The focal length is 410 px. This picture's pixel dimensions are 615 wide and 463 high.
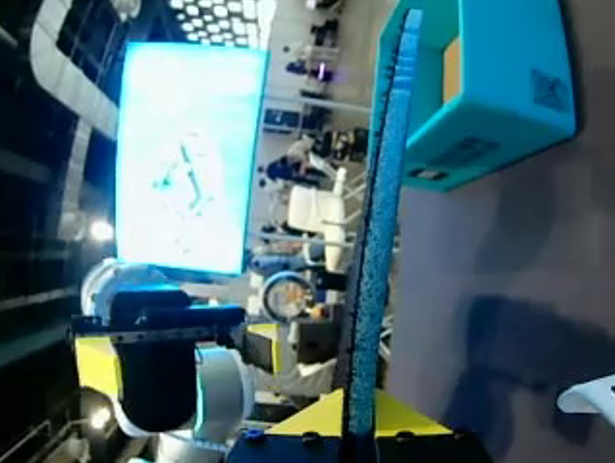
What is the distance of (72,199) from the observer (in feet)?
17.84

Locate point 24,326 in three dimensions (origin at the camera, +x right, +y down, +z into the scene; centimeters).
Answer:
(-402.6, 126.8, 457.0)

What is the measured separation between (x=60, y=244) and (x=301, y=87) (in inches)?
175.00

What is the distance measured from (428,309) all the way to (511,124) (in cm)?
42.9

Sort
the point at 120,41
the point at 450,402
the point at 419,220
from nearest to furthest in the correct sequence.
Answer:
the point at 450,402 → the point at 419,220 → the point at 120,41

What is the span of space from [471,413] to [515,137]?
37.7 centimetres

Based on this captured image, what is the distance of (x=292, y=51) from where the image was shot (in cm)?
608.6

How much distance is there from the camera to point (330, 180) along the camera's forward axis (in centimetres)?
451.9

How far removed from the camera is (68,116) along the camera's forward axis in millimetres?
5085

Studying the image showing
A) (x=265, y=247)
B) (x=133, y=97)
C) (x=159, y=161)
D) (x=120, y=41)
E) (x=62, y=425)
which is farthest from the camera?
(x=120, y=41)

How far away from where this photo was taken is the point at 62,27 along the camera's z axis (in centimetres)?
451.0

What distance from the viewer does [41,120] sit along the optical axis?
15.064ft

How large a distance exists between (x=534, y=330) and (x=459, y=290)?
20.6 cm

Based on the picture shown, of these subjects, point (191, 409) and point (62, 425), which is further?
point (62, 425)

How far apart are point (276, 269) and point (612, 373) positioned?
333.8 cm

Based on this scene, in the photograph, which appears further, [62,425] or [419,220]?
[62,425]

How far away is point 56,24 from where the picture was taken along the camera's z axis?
14.399 feet

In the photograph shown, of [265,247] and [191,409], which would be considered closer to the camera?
[191,409]

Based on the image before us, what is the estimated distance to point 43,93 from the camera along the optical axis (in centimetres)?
450.9

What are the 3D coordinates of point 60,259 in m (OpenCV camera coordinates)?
(-3.729, 0.383, 5.284)

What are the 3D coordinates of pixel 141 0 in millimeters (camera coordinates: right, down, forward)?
(-3085, -4074, 5996)

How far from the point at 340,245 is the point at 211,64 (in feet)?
5.40

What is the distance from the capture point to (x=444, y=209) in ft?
2.24
